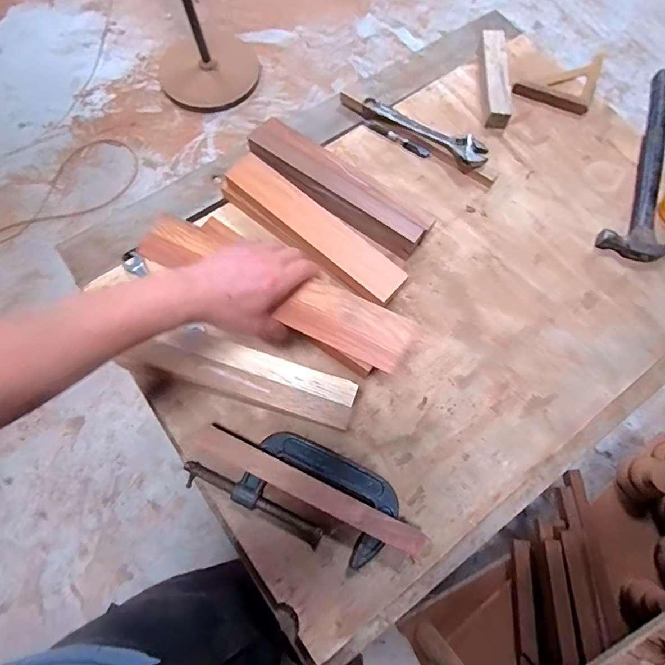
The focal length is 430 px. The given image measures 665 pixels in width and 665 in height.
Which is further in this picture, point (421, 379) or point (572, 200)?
point (572, 200)

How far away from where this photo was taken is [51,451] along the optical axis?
1240 mm

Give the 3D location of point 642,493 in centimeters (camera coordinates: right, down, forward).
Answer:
(74.6, 38.8, 102.5)

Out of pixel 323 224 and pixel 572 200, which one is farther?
pixel 572 200

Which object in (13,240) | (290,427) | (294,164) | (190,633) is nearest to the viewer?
(190,633)

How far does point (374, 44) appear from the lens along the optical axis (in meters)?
1.87

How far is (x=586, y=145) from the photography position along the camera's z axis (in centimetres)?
77.7

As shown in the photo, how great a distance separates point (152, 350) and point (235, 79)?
5.132 ft

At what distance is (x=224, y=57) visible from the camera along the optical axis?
1.73 meters

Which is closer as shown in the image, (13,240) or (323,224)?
(323,224)

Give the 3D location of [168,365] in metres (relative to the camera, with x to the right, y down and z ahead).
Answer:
(-0.205, 0.042, 0.533)

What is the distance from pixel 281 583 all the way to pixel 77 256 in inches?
23.21

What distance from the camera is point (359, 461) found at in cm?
59.2

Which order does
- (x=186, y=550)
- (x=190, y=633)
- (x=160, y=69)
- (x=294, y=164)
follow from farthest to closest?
(x=160, y=69) → (x=186, y=550) → (x=294, y=164) → (x=190, y=633)

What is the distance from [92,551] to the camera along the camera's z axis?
3.800ft

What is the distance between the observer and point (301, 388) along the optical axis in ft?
1.77

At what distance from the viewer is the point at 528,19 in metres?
1.86

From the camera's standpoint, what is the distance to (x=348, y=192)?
68.0cm

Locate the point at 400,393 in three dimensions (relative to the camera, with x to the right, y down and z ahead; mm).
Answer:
(99, 90, 627)

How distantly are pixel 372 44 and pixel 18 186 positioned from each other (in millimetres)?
1539

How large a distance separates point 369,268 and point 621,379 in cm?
40.9

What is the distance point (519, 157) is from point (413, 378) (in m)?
0.46

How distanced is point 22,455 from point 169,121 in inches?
50.43
